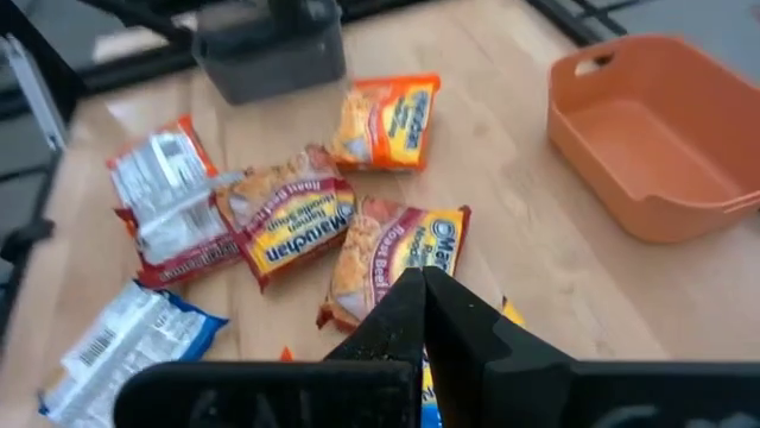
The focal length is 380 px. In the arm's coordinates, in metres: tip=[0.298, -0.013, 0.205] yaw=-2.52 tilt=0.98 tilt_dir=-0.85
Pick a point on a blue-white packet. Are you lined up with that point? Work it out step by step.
Blue-white packet: pixel (151, 331)
Going straight down, the gripper lands at: (438, 407)
Error right in the picture ≈ -0.237 m
Error up in the picture ≈ 0.058 m
Picture right, in the arm's axes = (cos(yaw), sin(yaw)) = (cos(-2.52), sin(-2.52)) = (-0.813, -0.582)
Picture up, in the arm's axes = (-sin(yaw), cos(yaw)) = (0.582, -0.813)
Move = error right × picture right + error up × picture up = -0.237 × (-0.813, -0.582) + 0.058 × (0.582, -0.813) = (0.226, 0.091) m
New position = tip + move = (0.298, -0.013) + (0.226, 0.091) = (0.524, 0.078) m
Distance to move = √(0.226² + 0.091²) = 0.244 m
Lined up (within 0.02 m)? 0.244 ≥ 0.02, so no
